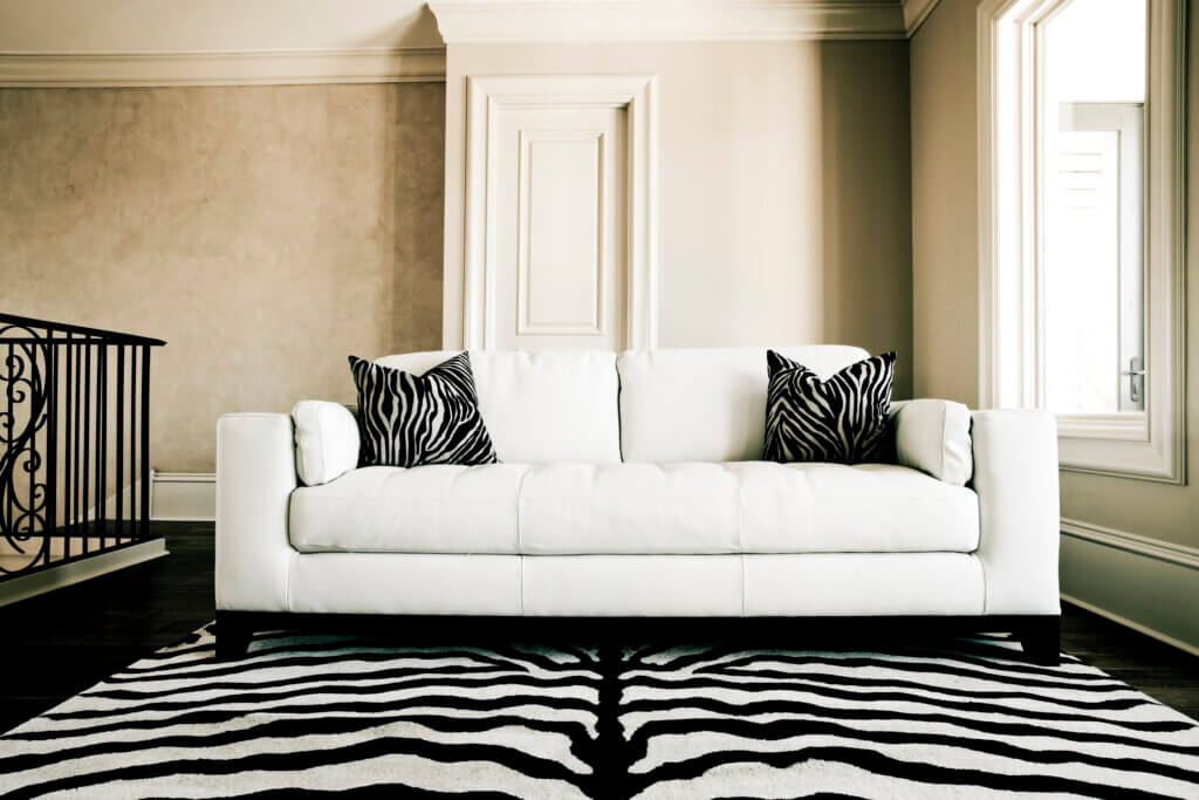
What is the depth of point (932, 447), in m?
1.69
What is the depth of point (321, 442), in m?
1.71
